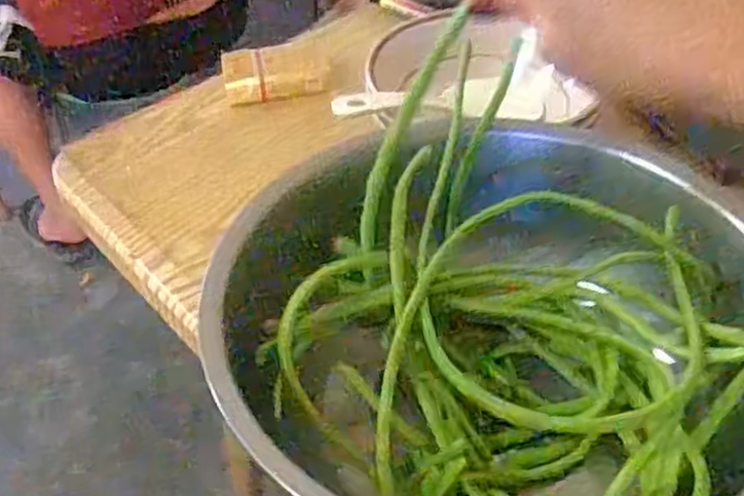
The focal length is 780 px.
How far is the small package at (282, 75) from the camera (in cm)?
68.1
